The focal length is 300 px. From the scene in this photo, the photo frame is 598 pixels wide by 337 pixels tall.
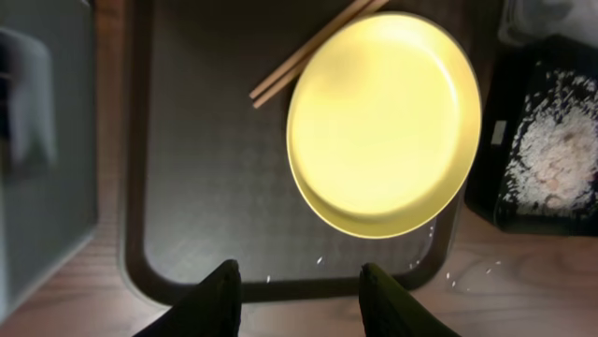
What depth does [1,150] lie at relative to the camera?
0.126 metres

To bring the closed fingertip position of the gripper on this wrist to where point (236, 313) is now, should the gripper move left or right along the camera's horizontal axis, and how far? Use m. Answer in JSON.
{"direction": "left", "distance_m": 0.019}

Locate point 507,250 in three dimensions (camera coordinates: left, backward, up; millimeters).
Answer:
(-242, -352, -95)

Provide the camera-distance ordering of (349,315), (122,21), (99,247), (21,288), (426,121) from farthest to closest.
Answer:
(349,315) → (426,121) → (99,247) → (122,21) → (21,288)

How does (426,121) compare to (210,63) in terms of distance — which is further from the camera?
(426,121)

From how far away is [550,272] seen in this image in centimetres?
38.5

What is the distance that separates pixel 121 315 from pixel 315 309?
164 mm

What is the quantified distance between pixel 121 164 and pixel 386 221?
0.724 ft

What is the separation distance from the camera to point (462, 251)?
0.331 m

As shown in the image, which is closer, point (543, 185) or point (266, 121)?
point (266, 121)

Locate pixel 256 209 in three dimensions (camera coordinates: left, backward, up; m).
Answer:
(0.037, -0.249, -0.033)

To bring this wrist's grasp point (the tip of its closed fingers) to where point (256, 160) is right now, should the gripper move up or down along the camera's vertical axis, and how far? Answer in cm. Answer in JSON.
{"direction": "up", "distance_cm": 4.1}

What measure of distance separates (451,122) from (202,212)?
0.237m

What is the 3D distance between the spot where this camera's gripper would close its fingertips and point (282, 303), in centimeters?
20.1

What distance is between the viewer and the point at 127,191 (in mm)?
212

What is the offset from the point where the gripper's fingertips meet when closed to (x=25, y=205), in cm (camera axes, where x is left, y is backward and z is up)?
(12.1, -3.7, 1.8)

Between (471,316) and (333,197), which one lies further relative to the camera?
(471,316)

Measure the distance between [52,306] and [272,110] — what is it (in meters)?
0.214

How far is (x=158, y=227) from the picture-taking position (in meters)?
0.229

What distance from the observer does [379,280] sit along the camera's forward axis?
78 mm

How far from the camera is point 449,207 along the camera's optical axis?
1.000 feet

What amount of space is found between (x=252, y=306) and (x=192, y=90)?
0.187 metres

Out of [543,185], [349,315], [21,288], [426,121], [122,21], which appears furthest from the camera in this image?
[543,185]

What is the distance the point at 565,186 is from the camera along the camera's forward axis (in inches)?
14.15

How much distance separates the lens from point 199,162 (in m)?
0.228

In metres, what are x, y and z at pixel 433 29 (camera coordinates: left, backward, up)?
(-0.109, -0.250, 0.116)

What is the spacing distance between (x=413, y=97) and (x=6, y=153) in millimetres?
271
